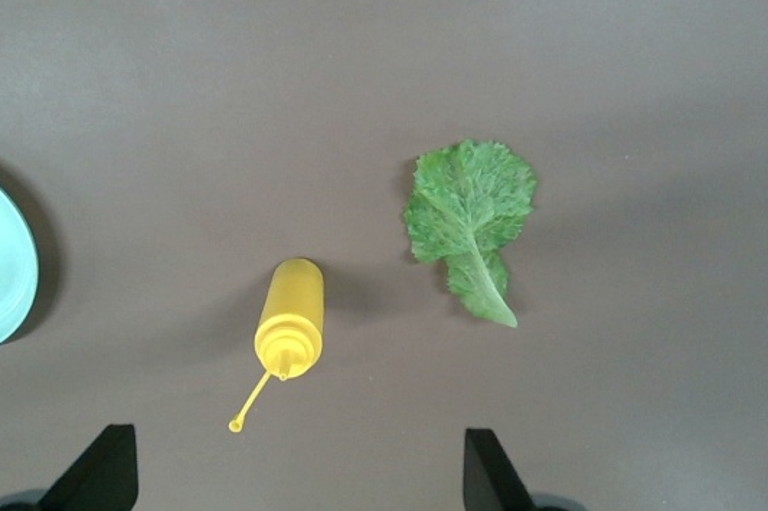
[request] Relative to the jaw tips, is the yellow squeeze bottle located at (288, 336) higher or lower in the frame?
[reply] Higher
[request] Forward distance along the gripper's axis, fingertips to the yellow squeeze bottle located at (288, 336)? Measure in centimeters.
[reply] About 21.6 centimeters
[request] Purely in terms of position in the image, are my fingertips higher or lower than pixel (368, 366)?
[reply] Lower
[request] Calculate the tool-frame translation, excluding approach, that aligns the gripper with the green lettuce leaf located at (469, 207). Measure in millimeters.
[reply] Right: 124 millimeters / up: 49 millimeters
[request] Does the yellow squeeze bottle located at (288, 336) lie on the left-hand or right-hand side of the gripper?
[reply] Left
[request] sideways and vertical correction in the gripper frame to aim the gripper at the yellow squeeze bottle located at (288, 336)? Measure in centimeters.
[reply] Left: 2.4 centimeters / down: 3.2 centimeters
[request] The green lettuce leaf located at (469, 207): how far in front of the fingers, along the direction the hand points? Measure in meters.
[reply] About 0.327 meters
